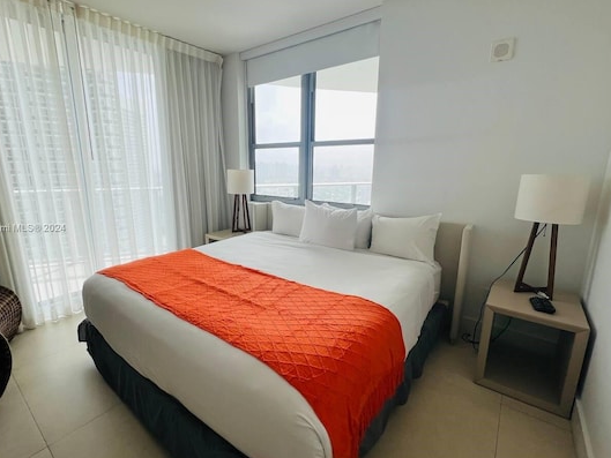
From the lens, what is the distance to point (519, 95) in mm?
2016

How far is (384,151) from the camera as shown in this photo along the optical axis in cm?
257

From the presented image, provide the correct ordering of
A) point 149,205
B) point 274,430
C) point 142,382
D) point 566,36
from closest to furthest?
1. point 274,430
2. point 142,382
3. point 566,36
4. point 149,205

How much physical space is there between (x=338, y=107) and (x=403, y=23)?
0.86m

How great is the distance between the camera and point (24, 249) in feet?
7.08

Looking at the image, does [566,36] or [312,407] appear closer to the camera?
[312,407]

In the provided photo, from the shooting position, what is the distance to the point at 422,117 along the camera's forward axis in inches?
92.9

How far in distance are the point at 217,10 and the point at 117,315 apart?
2.50 metres

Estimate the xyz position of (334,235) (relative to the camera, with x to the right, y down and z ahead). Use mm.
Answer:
(229, 57, 2440)

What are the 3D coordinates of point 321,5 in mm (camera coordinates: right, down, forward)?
(121, -1820, 2378)

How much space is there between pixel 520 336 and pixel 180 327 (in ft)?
7.59

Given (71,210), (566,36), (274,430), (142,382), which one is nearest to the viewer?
(274,430)

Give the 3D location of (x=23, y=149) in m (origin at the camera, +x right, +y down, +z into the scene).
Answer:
(-2.15, -0.61, 2.09)

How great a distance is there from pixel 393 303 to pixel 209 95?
123 inches

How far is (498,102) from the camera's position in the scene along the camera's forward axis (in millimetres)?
2084

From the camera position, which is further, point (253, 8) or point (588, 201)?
point (253, 8)

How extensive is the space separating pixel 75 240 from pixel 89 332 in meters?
1.07

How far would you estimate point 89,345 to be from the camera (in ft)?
5.86

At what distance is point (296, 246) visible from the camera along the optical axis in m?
2.49

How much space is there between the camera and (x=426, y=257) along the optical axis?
7.16 feet

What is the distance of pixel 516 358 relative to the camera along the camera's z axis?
82.8 inches

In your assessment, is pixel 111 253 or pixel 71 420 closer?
pixel 71 420

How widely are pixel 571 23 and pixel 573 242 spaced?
4.33ft
